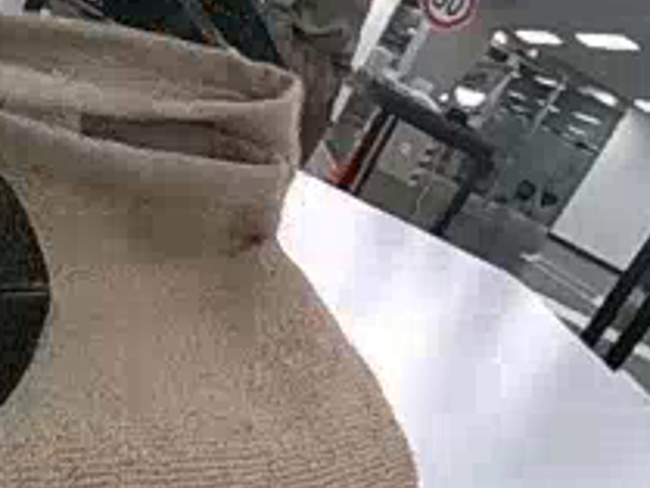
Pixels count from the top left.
| pixel (365,334) camera depth | 17.4 inches |
| pixel (545,386) observed depth | 20.5 inches |
| pixel (79,446) vs pixel (483,483) farther | pixel (483,483) |
| true distance pixel (483,483) to pixel (371,237) | 15.8 inches |
| distance from camera to pixel (371,237) | 28.0 inches |
| dist pixel (365,334) to pixel (545,386) | 6.6 inches |
| distance from camera to pixel (542,455) | 15.6 inches |
